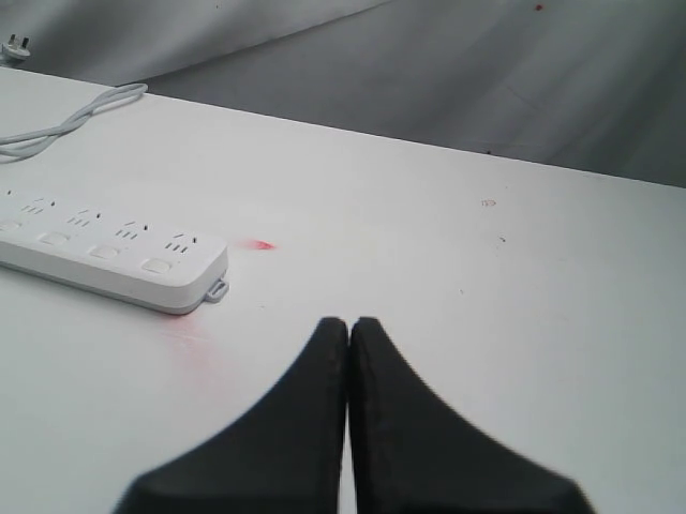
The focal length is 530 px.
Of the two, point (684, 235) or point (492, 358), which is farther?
point (684, 235)

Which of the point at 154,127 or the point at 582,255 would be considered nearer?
the point at 582,255

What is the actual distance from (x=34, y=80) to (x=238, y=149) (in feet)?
1.109

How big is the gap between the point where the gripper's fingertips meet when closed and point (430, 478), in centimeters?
6.4

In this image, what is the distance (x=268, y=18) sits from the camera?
894 mm

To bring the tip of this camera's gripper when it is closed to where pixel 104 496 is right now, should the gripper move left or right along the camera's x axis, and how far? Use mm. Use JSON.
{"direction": "left", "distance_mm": 120}

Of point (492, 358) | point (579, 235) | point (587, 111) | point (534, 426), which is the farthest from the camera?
point (587, 111)

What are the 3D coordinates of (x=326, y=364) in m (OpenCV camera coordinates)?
(-0.003, 0.023, 0.092)

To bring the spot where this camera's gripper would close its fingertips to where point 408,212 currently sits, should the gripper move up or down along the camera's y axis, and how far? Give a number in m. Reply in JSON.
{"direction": "up", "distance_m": 0.057}

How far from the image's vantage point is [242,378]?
1.103ft

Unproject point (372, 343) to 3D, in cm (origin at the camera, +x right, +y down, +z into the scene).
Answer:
(0.6, 2.1, 10.3)

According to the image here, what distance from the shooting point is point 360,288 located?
0.425 m

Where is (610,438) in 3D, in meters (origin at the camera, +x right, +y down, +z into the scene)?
(0.166, 0.126, 0.329)

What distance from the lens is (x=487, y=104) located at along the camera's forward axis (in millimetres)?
921

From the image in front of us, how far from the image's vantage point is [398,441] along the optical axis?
0.067m

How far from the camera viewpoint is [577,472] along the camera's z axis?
307mm

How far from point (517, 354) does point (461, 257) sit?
0.119 meters

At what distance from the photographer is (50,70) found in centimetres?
99.5

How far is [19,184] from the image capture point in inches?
19.94

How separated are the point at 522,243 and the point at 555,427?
0.214 m

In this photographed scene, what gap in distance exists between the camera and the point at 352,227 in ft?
1.645

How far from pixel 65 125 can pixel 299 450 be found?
2.093 ft

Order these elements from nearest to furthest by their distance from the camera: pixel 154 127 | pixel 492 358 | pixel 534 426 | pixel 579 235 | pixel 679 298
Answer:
pixel 534 426
pixel 492 358
pixel 679 298
pixel 579 235
pixel 154 127

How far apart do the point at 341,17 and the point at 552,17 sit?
0.333 m

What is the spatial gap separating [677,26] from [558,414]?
71.9 centimetres

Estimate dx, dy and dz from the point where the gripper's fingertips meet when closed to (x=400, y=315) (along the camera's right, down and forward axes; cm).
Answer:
(4.3, 2.8, 28.3)

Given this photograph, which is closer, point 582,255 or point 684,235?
point 582,255
